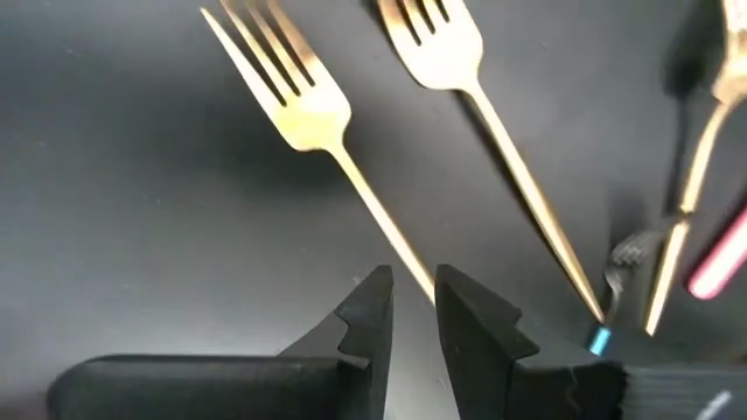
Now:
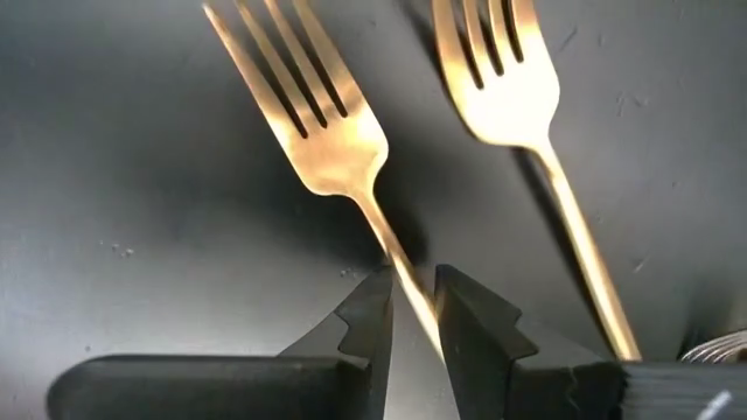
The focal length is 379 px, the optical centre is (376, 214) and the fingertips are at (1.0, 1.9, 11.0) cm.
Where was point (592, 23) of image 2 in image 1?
out of view
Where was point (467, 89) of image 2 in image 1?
[408, 45]
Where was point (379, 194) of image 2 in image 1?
[348, 146]
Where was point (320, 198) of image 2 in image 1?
[302, 154]
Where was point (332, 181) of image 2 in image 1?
[310, 139]
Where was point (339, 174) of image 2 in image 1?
[314, 132]
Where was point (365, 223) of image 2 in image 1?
[341, 170]
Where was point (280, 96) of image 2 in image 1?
[262, 75]
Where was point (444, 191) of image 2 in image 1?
[399, 135]
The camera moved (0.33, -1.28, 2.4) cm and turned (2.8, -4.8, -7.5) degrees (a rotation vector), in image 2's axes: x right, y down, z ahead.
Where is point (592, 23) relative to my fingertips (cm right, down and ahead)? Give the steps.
Match in image 1: out of view, so can't triangulate
Estimated depth ≈ 10.0 cm
Right of the camera = (x − centre x) × depth / focal length = (592 − 376) × 10.0 / 379 = 5.7 cm
Down from the camera = (y − centre y) × depth / focal length = (23 − 214) × 10.0 / 379 = -5.0 cm
From the fingertips = (right, down, depth) − fingertips = (5.7, -5.0, 10.0) − (1.0, 1.9, 11.0) = (4.7, -6.9, -1.0) cm
Is that point where the fingertips would close? no
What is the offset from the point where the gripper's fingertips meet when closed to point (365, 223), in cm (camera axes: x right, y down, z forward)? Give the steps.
Match in image 1: (341, 170)
Lens distortion: small
Without the rotation = (341, 170) rotated by (-2.8, 4.8, 7.5) degrees = (378, 187)
Parallax in y = 187 − 223 = -36 px
Pixels from centre = 187 − 214 = -27 px
Depth = (focal length × move down − pixels from centre × move ahead) / parallax = (379 × (-1.28) − (-27) × 2.4) / (-36) = (-485.12 − (-64.8)) / (-36) = -420.32 / (-36) = 11.7 cm
Right of the camera = (x − centre x) × depth / focal length = (365 − 376) × 11.7 / 379 = -0.3 cm
Down from the camera = (y − centre y) × depth / focal length = (223 − 214) × 11.7 / 379 = 0.3 cm
From the fingertips = (right, down, depth) − fingertips = (-0.3, 0.3, 11.7) − (1.0, 1.9, 11.0) = (-1.3, -1.6, 0.7) cm
Is that point where the fingertips would close? maybe
